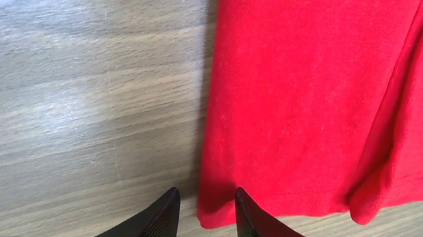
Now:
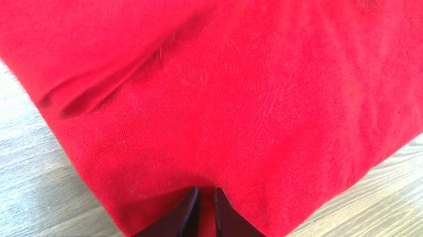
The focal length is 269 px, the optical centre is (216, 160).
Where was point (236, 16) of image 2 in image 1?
out of view
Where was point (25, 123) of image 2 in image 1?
out of view
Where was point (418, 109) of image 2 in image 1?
out of view
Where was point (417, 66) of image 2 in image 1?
out of view
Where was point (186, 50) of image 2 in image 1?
out of view
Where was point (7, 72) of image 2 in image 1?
out of view
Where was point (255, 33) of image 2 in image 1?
out of view
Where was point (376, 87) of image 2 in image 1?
out of view
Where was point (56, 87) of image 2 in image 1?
out of view
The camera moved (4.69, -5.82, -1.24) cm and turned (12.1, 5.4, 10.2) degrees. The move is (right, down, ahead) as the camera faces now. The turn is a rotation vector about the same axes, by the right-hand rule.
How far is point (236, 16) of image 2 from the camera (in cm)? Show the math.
Match in image 1: out of view, so can't triangulate
Estimated depth ~ 13.2 cm
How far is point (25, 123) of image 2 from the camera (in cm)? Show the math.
Match in image 1: out of view, so can't triangulate
Estimated depth ~ 11.2 cm
